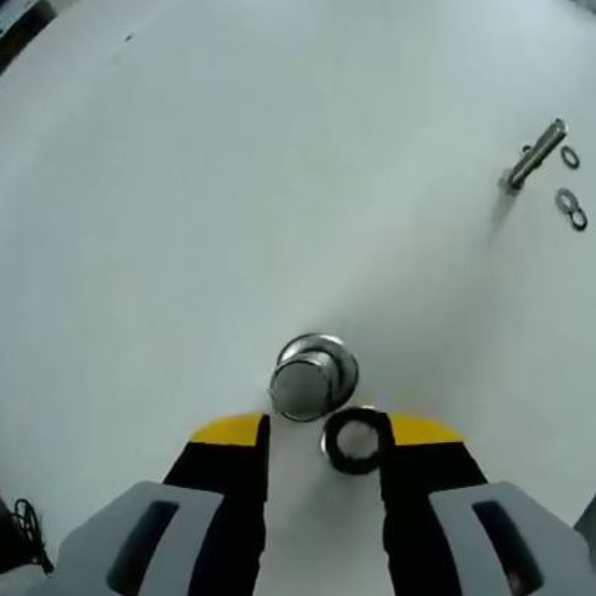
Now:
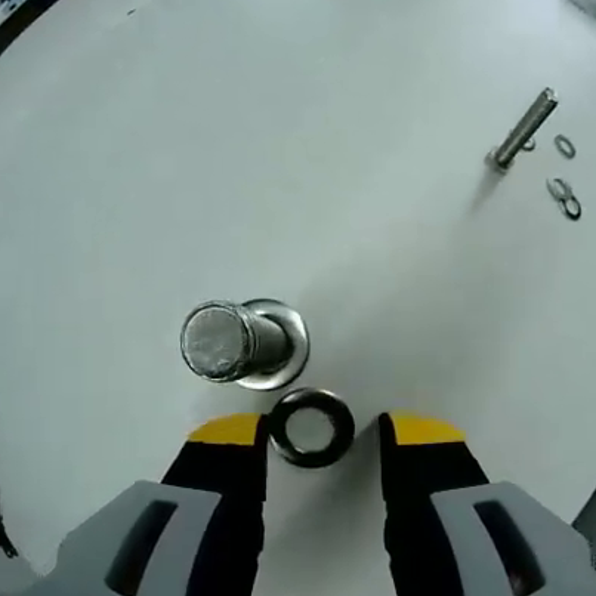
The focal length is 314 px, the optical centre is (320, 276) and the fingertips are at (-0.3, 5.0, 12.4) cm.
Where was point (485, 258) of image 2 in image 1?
[500, 276]
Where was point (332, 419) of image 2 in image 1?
[370, 429]
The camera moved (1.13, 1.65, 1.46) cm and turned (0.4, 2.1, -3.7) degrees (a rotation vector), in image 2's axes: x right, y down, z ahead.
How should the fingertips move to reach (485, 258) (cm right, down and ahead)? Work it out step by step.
Match in image 1: (500, 276)
Lens distortion: too large to triangulate
Estimated depth ≈ 13.8 cm
Right of the camera ≈ 8.1 cm
Down from the camera ≈ -0.9 cm
From the fingertips = (right, down, depth) - fingertips = (8.1, -0.9, 13.8) - (-0.3, 5.0, 12.4) = (8.4, -5.9, 1.4) cm
Between the fingers? no
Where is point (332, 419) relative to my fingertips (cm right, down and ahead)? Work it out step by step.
Match in image 1: (370, 429)
Lens distortion: too large to triangulate
Estimated depth ≈ 12.3 cm
Right of the camera ≈ 0.5 cm
Down from the camera ≈ 6.1 cm
From the fingertips = (right, down, depth) - fingertips = (0.5, 6.1, 12.3) - (-0.3, 5.0, 12.4) = (0.8, 1.1, -0.1) cm
Between the fingers? maybe
